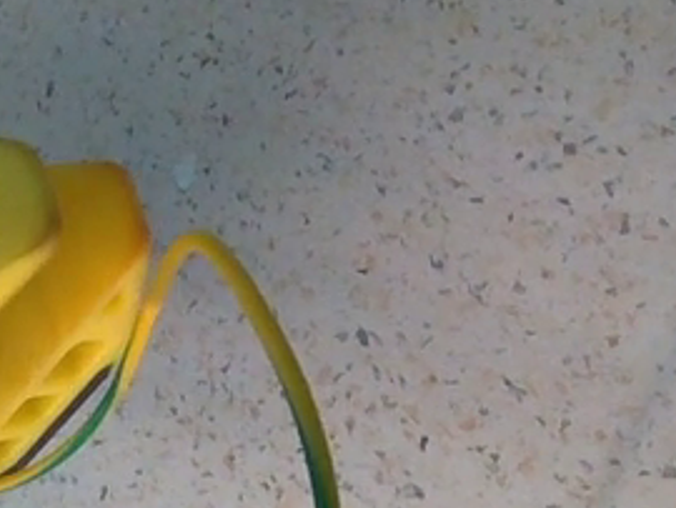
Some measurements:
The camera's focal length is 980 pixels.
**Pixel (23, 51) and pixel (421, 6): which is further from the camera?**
pixel (23, 51)

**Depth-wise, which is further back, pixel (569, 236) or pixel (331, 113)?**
pixel (331, 113)

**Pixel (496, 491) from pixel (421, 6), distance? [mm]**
116

